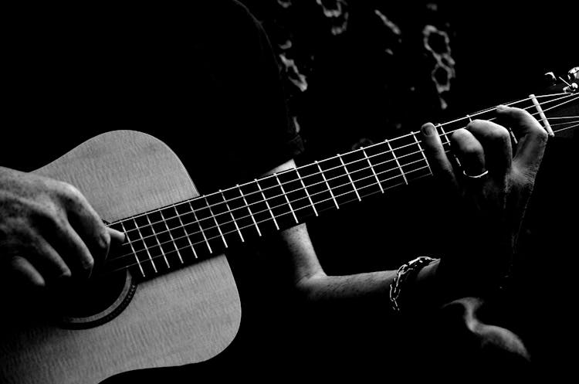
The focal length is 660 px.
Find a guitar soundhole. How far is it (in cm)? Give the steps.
Pixel: (95, 300)
Edges: (58, 317), (134, 283)
Span in the image = sqrt((134 - 58)^2 + (317 - 283)^2) = 83 px
Actual span: about 8.1 cm
Distance from the camera = focal length * actual span / span in the image = 660 * 8.1 / 83 = 64.4 cm
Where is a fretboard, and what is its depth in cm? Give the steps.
Pixel: (264, 205)
Edges: (106, 263), (447, 145)
Span in the image = sqrt((447 - 106)^2 + (263 - 145)^2) = 361 px
Actual span: about 36.7 cm
Distance from the camera = focal length * actual span / span in the image = 660 * 36.7 / 361 = 67.1 cm
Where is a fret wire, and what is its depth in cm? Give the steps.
Pixel: (133, 250)
Edges: (121, 222), (144, 276)
Span in the image = sqrt((144 - 121)^2 + (276 - 222)^2) = 59 px
Actual span: about 5.6 cm
Distance from the camera = focal length * actual span / span in the image = 660 * 5.6 / 59 = 62.6 cm
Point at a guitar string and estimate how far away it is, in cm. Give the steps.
Pixel: (371, 145)
Edges: (115, 222), (569, 96)
Span in the image = sqrt((569 - 115)^2 + (222 - 96)^2) = 471 px
Actual span: about 50.5 cm
Distance from the camera = focal length * actual span / span in the image = 660 * 50.5 / 471 = 70.8 cm
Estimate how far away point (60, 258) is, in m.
0.586
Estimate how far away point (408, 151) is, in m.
0.706
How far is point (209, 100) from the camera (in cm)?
82.4
